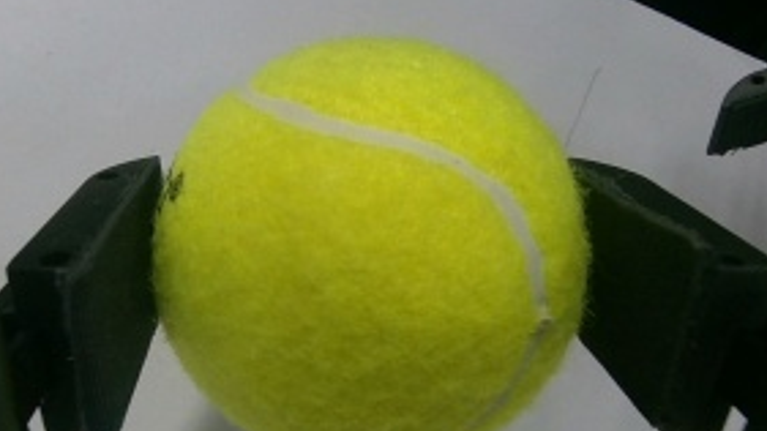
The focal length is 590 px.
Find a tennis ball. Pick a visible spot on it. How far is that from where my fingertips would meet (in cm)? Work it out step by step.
Where the fingertips would meet: at (348, 225), depth ≈ 10.8 cm
Tennis ball: at (372, 241), depth ≈ 5.8 cm
Forward = object depth - fingertip depth = 5.8 - 10.8 = -5.0 cm
Right of the fingertips ≈ 0.0 cm
Down from the fingertips ≈ 0.4 cm
Total distance = √(forward² + right² + down²) = √((-5.0)² + 0.0² + 0.4²) = 5.0 cm
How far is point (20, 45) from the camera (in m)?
0.20
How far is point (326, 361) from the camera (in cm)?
6.1
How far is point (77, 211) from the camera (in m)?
0.09
